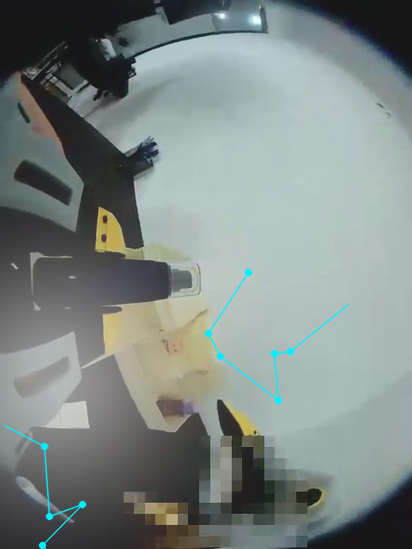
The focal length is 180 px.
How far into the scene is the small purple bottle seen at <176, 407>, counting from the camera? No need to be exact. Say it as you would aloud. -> Two hundred eighty-eight millimetres.
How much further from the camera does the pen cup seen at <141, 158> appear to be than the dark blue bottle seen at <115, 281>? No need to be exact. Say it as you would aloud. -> Three hundred fifty-four millimetres.
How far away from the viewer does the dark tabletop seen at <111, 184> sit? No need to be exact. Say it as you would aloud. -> Four hundred three millimetres.
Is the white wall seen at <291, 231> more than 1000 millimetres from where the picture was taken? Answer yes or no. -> No.
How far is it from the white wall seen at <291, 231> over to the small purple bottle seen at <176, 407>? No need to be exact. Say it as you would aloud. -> Five hundred one millimetres.
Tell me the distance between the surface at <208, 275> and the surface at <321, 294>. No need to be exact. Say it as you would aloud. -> Three hundred twenty millimetres.
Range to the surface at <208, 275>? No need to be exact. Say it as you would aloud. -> Four hundred eighty-seven millimetres.
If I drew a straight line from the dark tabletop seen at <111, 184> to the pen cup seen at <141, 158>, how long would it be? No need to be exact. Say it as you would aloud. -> One hundred forty millimetres.
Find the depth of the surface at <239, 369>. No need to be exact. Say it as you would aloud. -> Four hundred sixty-seven millimetres.
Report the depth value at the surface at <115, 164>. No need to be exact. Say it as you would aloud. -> Four hundred thirty-four millimetres.
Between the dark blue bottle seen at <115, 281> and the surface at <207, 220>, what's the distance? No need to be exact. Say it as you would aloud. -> Four hundred twenty-eight millimetres.
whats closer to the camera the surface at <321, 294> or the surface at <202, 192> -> The surface at <321, 294>.
